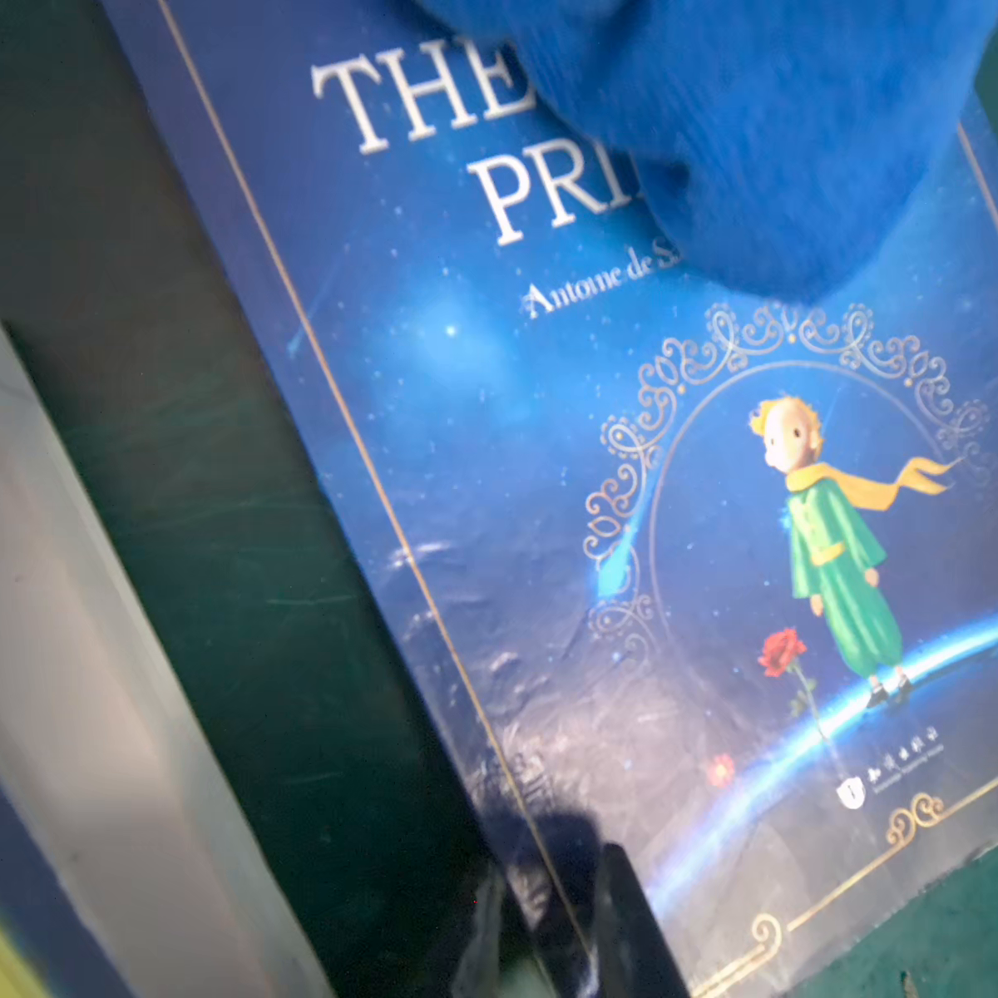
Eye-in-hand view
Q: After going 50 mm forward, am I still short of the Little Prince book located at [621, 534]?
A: nope
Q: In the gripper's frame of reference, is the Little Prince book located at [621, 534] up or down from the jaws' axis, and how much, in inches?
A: up: 1.5 in
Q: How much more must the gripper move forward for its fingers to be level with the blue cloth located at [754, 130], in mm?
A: 43 mm
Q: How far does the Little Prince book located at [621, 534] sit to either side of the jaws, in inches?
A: right: 0.5 in
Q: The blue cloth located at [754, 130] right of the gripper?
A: yep
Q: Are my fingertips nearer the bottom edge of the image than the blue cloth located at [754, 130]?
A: yep
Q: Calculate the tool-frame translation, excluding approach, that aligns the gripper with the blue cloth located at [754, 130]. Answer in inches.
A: right: 1.3 in, up: 3.9 in
